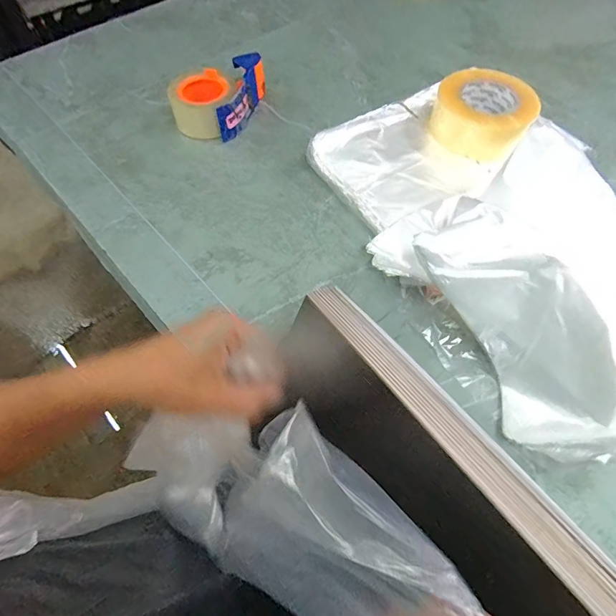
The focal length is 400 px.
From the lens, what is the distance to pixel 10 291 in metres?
1.578

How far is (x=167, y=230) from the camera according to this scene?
52.8 cm

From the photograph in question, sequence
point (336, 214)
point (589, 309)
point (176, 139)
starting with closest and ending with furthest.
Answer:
point (589, 309), point (336, 214), point (176, 139)

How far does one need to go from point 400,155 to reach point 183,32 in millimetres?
551

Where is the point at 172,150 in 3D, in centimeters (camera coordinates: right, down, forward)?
(-20.7, -24.1, 61.1)

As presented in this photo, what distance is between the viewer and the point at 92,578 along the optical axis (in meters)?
0.217

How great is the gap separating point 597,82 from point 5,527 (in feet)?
3.420

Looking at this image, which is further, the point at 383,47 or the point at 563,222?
the point at 383,47

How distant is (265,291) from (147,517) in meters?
0.256

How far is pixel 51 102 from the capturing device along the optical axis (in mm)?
662

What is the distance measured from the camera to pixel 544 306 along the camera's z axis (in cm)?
36.4

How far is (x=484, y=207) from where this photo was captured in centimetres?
38.9

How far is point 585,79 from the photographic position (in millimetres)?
760

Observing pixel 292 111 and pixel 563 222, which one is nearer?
pixel 563 222

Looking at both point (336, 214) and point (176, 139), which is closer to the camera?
point (336, 214)

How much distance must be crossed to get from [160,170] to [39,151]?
19.2 centimetres

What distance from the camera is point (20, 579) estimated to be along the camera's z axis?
0.600 feet

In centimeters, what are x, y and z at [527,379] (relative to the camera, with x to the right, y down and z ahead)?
(21.7, 7.1, 39.5)

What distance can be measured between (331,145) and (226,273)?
0.233 metres

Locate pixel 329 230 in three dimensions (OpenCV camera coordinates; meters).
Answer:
(0.029, -0.103, 0.529)

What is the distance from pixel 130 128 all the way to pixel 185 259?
295 mm

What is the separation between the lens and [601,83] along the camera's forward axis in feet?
2.482

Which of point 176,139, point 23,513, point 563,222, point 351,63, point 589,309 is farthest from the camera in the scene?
point 351,63
